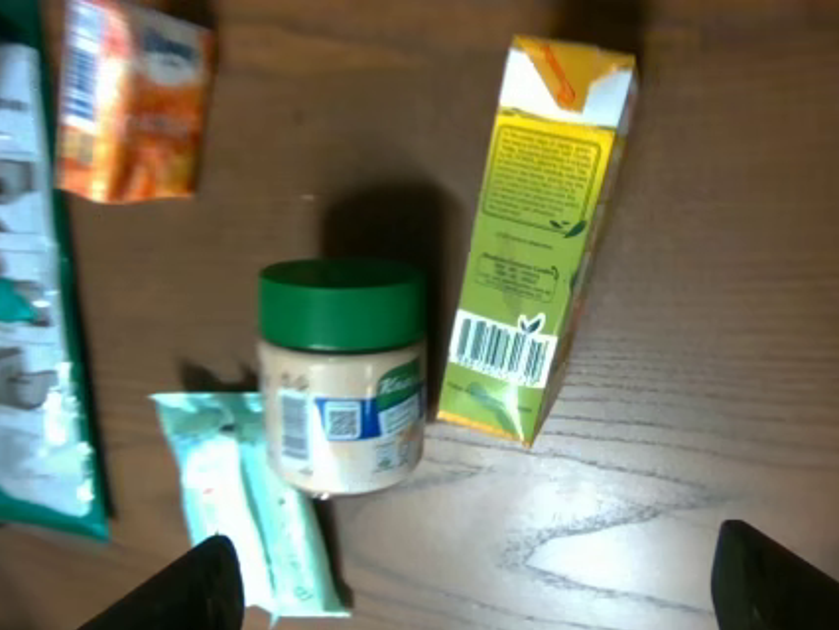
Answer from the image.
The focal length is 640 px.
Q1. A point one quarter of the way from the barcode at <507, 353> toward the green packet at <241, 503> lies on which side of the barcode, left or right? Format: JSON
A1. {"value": "left"}

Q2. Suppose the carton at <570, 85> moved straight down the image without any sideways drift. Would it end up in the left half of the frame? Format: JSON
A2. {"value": "no"}

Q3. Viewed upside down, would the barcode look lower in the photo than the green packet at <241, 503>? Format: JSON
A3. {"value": "yes"}

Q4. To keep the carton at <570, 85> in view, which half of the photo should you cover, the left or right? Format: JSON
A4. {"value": "left"}

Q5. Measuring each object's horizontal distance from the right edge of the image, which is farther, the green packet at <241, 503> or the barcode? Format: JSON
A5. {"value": "the green packet"}

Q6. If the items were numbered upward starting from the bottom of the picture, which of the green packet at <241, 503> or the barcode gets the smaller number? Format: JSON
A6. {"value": "the green packet"}

